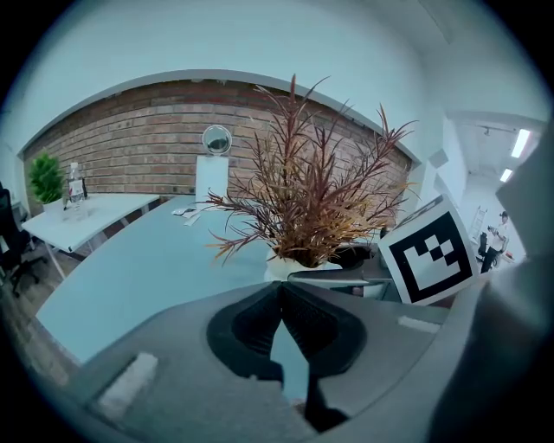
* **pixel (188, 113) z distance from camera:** 19.5in
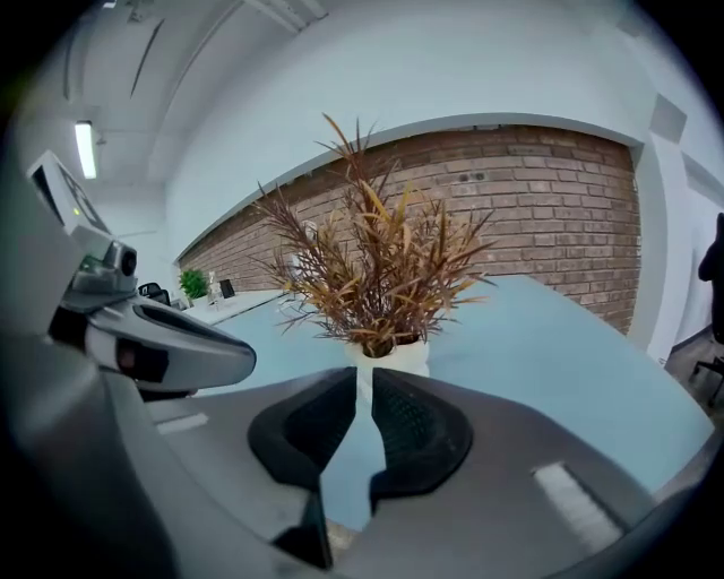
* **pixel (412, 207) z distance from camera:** 27.8in
